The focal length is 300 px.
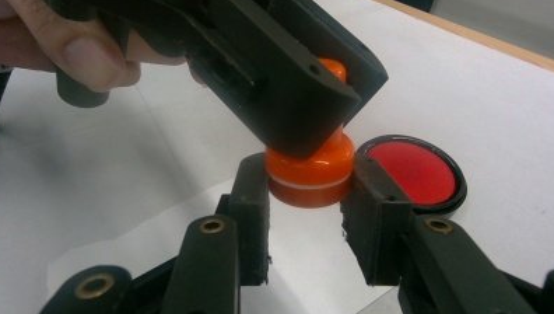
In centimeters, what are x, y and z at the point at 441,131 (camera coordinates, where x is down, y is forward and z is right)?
(-2.1, 23.9, 13.1)

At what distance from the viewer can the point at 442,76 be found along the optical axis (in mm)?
305

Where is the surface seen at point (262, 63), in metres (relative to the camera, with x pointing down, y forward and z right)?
(-0.022, 0.072, -0.003)

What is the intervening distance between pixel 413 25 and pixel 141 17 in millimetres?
411

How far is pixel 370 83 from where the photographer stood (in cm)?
8.6

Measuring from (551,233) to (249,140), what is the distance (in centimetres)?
19.5

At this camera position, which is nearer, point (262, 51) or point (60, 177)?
point (262, 51)

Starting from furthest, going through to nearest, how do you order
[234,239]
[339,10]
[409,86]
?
[339,10] → [409,86] → [234,239]

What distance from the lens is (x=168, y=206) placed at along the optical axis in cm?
17.8

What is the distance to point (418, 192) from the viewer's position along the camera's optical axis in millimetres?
177

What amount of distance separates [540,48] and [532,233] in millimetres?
1552

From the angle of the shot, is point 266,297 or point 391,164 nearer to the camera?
point 266,297

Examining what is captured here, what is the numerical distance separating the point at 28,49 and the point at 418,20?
0.44 metres

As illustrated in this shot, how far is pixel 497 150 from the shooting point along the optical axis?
22.5 cm

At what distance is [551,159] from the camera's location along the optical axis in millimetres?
220

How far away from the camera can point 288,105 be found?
0.07 m

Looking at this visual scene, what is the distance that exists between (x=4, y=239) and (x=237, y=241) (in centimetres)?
16.6

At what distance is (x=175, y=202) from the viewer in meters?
0.18

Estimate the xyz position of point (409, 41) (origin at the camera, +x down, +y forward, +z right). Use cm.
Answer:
(-13.8, 36.2, 15.8)

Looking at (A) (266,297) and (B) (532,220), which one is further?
(B) (532,220)

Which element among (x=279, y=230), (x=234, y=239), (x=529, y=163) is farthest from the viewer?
(x=529, y=163)

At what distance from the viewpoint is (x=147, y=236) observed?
164 millimetres

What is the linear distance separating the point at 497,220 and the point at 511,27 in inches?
62.25
